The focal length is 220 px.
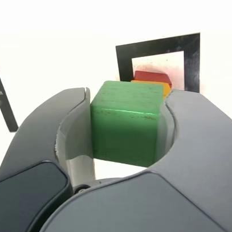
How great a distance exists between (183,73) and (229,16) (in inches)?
2.95

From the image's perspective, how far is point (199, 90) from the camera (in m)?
0.29

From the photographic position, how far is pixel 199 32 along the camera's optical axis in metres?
0.26

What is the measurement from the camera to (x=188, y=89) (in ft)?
0.97

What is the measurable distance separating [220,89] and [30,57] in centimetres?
24.9

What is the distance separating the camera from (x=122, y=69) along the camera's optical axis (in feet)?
0.94

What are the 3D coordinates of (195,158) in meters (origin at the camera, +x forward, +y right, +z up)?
(0.068, 0.023, -0.012)

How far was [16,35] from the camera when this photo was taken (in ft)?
0.91

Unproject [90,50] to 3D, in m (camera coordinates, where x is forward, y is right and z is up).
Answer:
(0.279, -0.033, 0.083)

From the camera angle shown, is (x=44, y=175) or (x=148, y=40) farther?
(x=148, y=40)

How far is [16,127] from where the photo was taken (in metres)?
0.34

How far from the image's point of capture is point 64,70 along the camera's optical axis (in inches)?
11.54

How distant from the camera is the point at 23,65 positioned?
0.29 metres

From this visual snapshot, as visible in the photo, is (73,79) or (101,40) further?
(73,79)

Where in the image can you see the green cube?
[127,121]

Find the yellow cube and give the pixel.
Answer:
(166,88)

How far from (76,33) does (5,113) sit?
0.17 meters

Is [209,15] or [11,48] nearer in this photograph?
[209,15]

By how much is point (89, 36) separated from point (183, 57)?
0.12m
